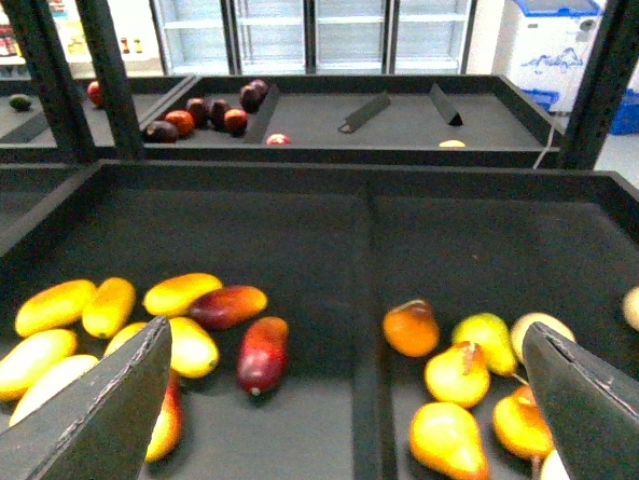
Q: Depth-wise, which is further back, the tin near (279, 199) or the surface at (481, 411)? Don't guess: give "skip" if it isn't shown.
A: skip
